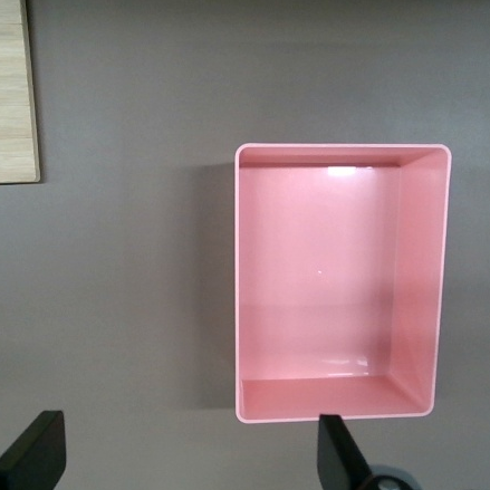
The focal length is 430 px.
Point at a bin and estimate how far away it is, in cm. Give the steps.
Pixel: (422, 285)
Endpoints: (236, 283), (442, 283)
Size in pixels = 442 - 236 = 206 px
Physical size ≈ 25.3 cm
Depth = focal length * physical size / size in pixels = 430 * 25.3 / 206 = 52.8 cm
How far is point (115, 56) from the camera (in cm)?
53.4
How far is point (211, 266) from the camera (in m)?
0.58
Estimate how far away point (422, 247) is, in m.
0.54
